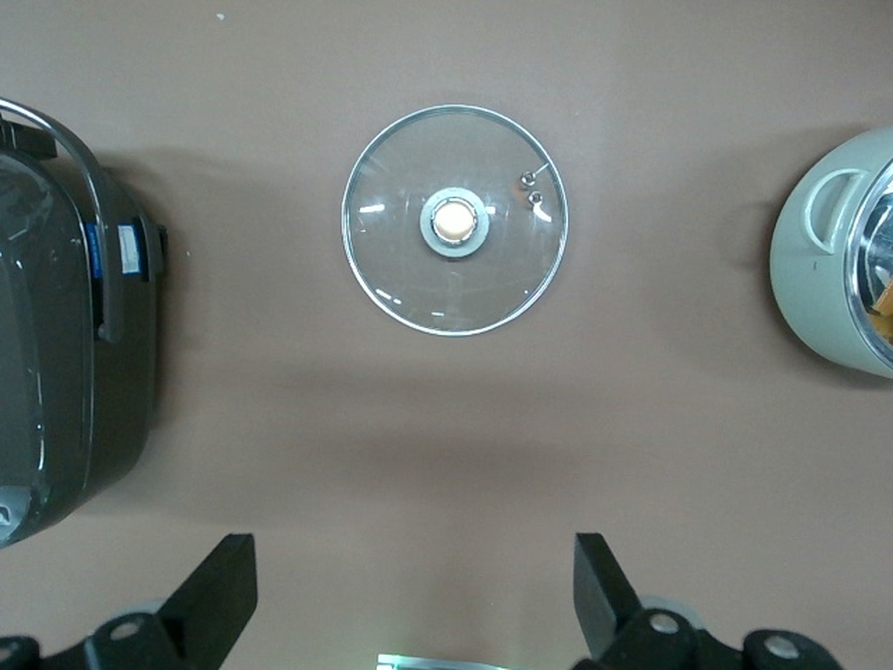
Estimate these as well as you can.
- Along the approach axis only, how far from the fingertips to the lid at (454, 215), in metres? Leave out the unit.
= 0.370
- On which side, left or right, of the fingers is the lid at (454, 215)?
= right
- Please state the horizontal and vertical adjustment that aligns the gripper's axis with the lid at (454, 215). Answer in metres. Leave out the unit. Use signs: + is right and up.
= (0.013, 0.151)
